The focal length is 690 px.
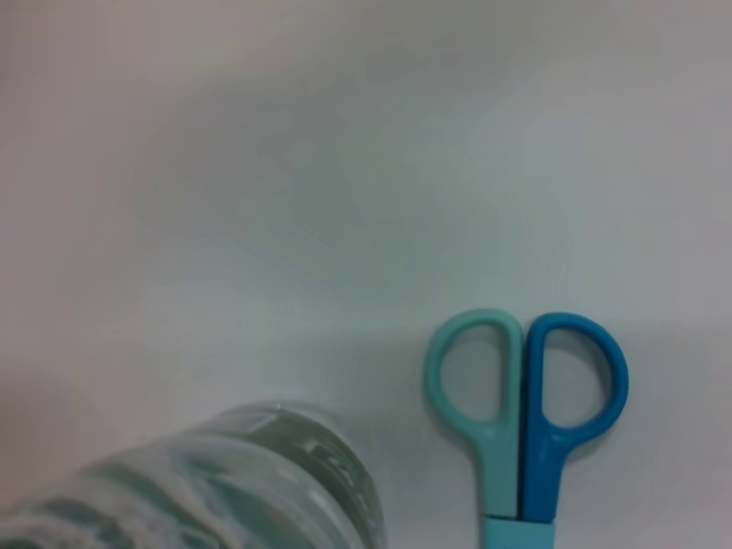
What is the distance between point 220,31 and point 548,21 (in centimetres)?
9.6

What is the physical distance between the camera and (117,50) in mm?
211

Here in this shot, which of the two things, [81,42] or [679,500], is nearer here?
[679,500]

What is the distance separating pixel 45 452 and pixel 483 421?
125 millimetres

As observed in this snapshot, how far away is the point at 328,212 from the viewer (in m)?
0.202

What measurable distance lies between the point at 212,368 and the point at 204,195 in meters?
0.051

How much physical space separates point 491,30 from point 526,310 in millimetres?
82

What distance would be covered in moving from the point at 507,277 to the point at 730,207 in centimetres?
6.4

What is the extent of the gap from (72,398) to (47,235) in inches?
1.91

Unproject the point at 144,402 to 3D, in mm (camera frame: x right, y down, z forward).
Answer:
(-61, 36, 200)

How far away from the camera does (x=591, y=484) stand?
0.190 meters

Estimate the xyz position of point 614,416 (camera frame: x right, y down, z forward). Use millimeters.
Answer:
(68, 37, 186)

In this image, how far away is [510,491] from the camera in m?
0.185

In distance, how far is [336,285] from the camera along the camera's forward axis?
0.200m

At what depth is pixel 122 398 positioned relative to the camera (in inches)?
7.90

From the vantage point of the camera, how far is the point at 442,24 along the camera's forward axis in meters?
0.205

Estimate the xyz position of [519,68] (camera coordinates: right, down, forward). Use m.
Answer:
(0.047, -0.061, 0.203)

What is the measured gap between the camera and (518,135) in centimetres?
20.1

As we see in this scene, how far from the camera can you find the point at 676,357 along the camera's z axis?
19.1 centimetres
